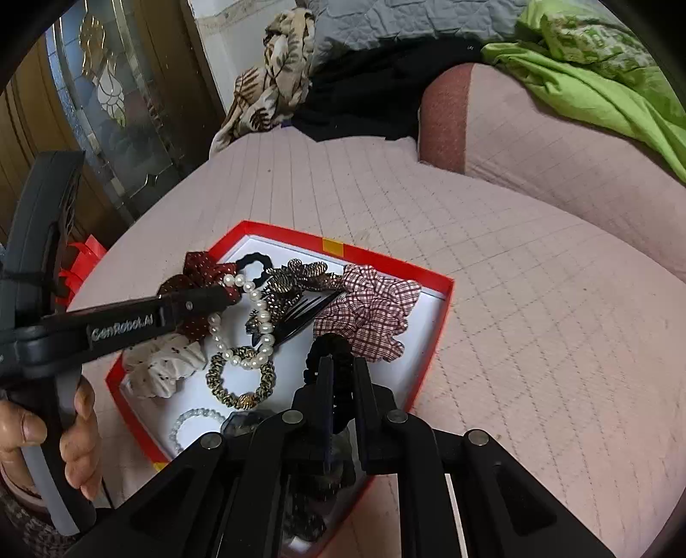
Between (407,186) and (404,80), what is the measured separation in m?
0.247

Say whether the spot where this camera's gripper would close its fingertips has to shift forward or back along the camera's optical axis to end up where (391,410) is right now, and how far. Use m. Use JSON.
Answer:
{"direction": "back", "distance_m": 0.053}

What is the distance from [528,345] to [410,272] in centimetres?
13.3

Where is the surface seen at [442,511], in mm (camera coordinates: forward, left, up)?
(39, -22, -46)

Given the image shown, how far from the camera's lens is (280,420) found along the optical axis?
0.237ft

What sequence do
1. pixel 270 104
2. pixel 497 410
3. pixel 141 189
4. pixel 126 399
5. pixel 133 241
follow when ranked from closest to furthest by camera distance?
pixel 497 410 → pixel 126 399 → pixel 133 241 → pixel 270 104 → pixel 141 189

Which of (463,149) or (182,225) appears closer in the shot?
(463,149)

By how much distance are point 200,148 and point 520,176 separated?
107.8 cm

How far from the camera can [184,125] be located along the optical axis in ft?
2.392

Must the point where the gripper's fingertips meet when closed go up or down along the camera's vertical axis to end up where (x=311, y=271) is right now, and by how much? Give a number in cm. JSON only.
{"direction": "up", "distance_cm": 5.7}

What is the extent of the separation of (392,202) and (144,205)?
2.996 ft

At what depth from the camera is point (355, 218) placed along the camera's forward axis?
329 millimetres

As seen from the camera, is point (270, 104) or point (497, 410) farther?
point (270, 104)

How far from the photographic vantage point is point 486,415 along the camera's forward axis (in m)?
0.166

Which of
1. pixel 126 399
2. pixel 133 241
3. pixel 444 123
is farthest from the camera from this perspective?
pixel 133 241

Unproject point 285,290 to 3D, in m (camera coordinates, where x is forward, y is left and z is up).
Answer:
(0.205, 0.042, 0.005)

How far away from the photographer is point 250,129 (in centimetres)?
59.8

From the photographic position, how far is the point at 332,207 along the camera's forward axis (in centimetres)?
35.1

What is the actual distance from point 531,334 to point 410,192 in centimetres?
25.7

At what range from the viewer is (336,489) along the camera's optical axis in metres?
0.125

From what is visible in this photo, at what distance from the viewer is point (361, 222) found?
0.322m

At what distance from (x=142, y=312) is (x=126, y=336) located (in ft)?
0.041

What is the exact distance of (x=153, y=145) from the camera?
2.188 ft

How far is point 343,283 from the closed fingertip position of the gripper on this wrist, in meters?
0.105

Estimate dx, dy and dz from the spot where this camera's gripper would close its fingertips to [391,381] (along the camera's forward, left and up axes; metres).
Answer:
(0.064, -0.040, -0.029)

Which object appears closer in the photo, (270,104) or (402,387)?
(402,387)

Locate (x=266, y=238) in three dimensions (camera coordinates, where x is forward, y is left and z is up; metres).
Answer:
(0.314, 0.090, 0.072)
